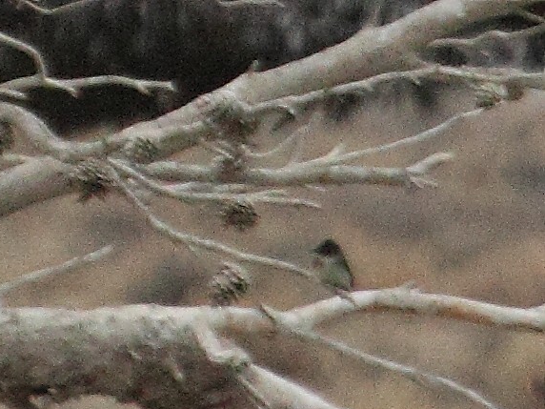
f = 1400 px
Q1. will need to grip the small pine cone seen at (232, 121), how wide is it
A. 0.05 m B. 0.03 m C. 0.13 m D. 0.08 m
A1. A. 0.05 m

Q2. Would you say the perched bird seen at (332, 266) is wider than 0.1 m?
A. Yes B. No
A2. B. No

Q3. closest to cam between the small pine cone seen at (232, 121) and the perched bird seen at (332, 266)?
A. the perched bird B. the small pine cone
A3. B. the small pine cone

